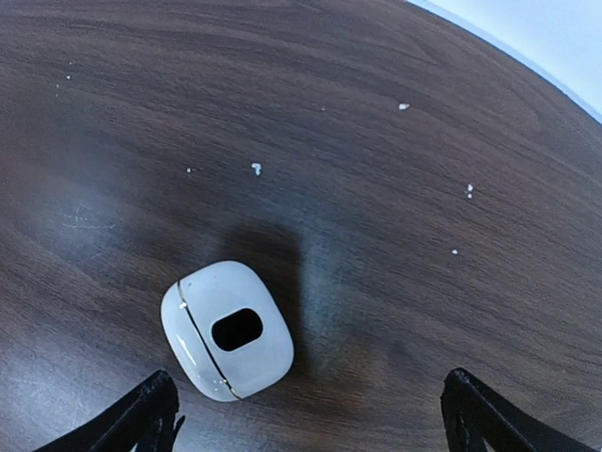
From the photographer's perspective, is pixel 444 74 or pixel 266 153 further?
pixel 444 74

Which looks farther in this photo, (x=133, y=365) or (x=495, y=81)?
(x=495, y=81)

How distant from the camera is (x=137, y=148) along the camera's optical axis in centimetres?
14.1

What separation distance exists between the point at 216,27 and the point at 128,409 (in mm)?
189

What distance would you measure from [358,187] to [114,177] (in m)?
0.120

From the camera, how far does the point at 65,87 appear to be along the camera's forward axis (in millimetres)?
141

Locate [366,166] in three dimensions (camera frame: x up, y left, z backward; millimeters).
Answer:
(28, -30, -153)

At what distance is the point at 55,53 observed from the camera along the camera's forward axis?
0.144m

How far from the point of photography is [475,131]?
0.549ft

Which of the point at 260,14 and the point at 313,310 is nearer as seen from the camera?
the point at 313,310

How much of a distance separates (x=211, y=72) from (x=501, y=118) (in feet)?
0.591

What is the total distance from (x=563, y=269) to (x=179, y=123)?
0.246 meters

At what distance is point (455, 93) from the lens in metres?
0.171

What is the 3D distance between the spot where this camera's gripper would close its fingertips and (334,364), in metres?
0.044

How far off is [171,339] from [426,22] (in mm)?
240

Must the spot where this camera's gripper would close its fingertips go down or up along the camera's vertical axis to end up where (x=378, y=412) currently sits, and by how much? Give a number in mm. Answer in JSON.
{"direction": "down", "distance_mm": 36}

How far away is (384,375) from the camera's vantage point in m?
0.136

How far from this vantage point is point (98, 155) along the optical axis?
5.40 inches

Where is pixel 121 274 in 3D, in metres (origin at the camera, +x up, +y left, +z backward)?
(-0.023, 0.085, -0.129)

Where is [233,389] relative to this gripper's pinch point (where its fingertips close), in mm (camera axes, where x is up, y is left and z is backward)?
(-7, 29, -14)

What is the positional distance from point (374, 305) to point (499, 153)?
122 mm

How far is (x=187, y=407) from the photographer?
12.2cm

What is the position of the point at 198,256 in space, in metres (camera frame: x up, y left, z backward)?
(-0.014, 0.048, -0.135)

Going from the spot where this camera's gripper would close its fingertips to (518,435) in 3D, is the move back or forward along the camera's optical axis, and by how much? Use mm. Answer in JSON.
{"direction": "back", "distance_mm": 42}

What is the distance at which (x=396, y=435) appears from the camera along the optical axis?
130mm
